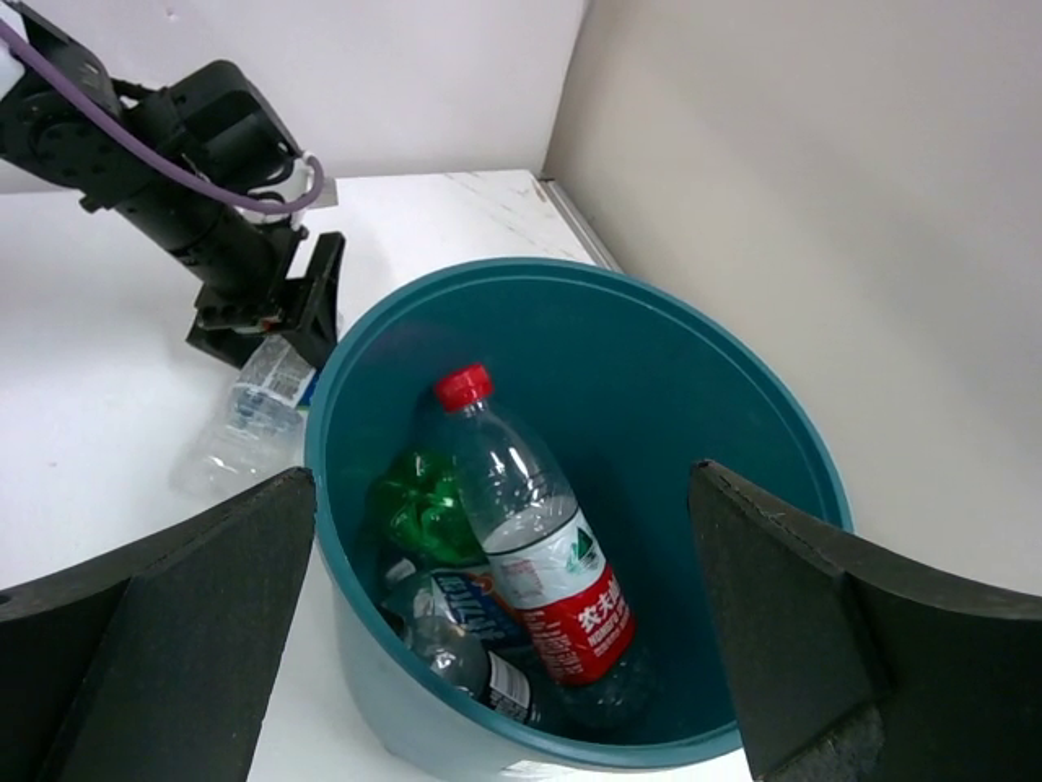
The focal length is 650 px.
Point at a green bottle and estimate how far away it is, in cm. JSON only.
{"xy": [414, 504], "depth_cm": 38.9}
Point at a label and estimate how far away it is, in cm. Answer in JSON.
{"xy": [559, 582], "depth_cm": 35.7}
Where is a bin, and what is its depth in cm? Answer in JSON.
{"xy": [635, 386], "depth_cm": 39.3}
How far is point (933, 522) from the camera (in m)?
0.55
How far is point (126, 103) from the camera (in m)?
0.38
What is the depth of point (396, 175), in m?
0.83
